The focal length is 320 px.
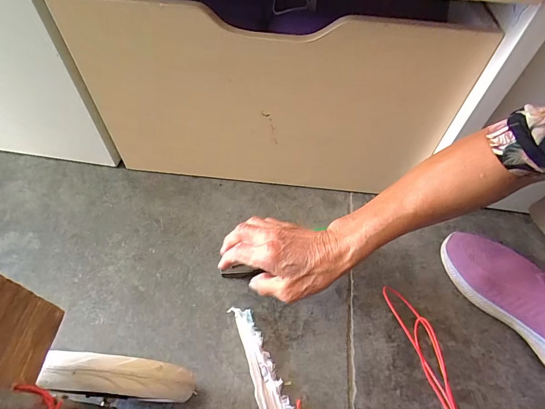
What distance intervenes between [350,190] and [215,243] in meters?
0.237

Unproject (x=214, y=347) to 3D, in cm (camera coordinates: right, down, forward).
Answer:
(-7.1, 17.4, 40.2)

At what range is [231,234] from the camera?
0.370 meters

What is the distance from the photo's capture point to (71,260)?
18.16 inches

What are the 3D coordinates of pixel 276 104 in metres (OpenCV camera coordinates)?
(0.005, -0.132, 0.417)

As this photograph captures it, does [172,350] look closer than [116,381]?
No

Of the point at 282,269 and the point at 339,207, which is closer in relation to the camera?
the point at 282,269

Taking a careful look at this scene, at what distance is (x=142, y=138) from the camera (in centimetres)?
48.1

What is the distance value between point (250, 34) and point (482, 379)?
48.5 cm

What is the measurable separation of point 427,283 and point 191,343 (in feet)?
1.079

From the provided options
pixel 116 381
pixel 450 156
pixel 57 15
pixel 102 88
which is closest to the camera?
pixel 116 381

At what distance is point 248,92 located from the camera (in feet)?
1.304

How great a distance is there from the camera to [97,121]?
46.9cm

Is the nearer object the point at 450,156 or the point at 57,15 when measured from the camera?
the point at 450,156

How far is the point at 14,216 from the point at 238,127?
37.2 centimetres

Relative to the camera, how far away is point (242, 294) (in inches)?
17.28

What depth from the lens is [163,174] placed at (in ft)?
1.791

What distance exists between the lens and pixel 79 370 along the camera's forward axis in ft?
0.812

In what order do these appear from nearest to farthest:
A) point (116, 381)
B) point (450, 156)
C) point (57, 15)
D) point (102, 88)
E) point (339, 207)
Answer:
point (116, 381) → point (450, 156) → point (57, 15) → point (102, 88) → point (339, 207)

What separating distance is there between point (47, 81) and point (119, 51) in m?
0.145

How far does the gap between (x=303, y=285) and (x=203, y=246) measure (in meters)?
0.210

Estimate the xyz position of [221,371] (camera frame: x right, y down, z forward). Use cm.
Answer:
(-6.0, 19.5, 38.7)

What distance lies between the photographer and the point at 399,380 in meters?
0.387
